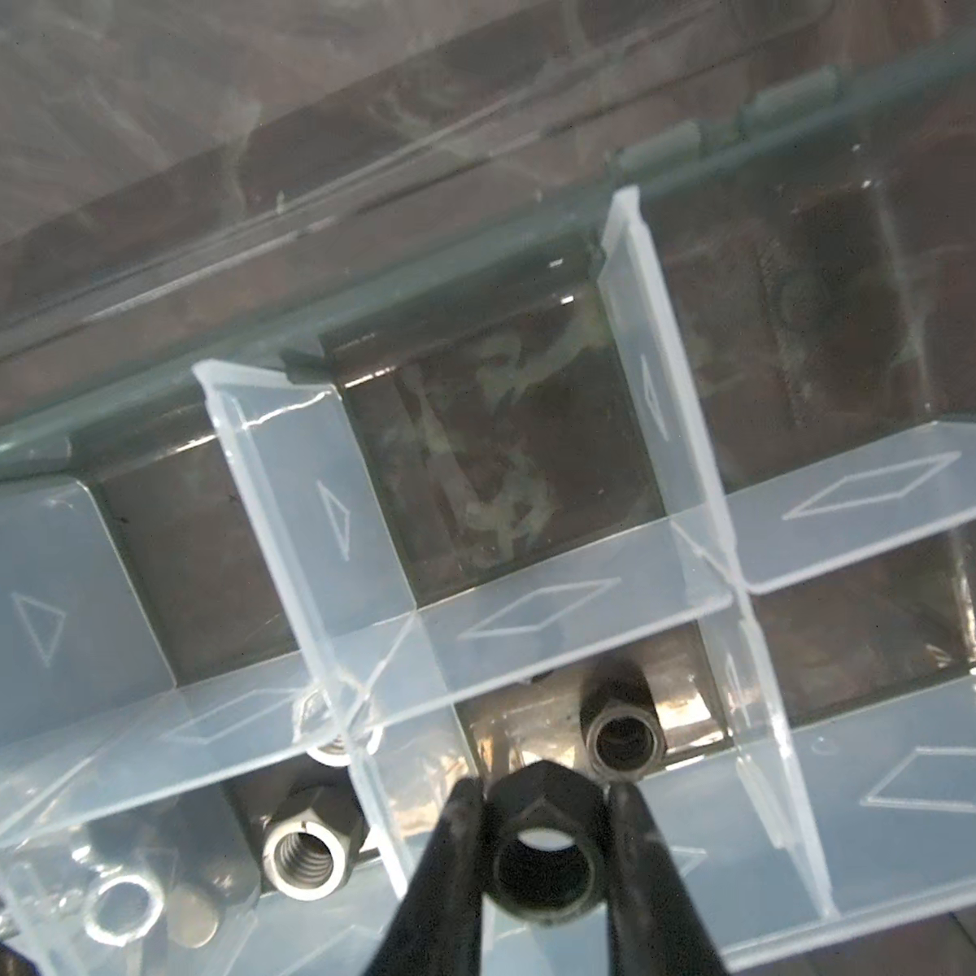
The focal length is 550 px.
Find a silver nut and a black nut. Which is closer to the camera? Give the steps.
Silver nut: pixel (317, 828), depth ≈ 15.0 cm
Black nut: pixel (545, 815), depth ≈ 8.5 cm
Compare the depths: 8.5 < 15.0
Closer to the camera: black nut
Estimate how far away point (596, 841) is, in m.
0.08
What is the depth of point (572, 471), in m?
0.15
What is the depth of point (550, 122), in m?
0.13
